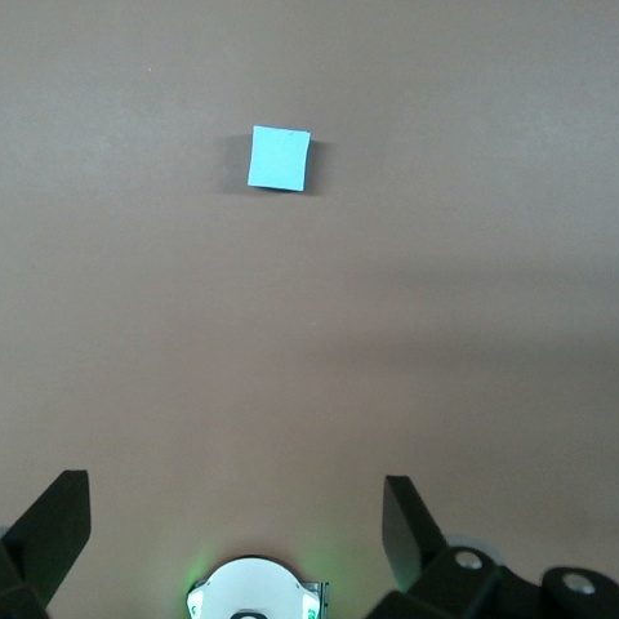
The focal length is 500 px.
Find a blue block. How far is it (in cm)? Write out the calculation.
Position in the image: (280, 148)
Endpoints: (275, 187), (282, 129)
Size in the image = √((282 − 275)² + (187 − 129)²) = 58 px
True size ≈ 5.8 cm
Distance = focal length × true size ÷ size in the image = 500 × 5.8 ÷ 58 = 50.0 cm
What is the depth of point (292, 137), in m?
0.514
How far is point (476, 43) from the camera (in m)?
0.541
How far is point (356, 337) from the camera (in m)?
0.620
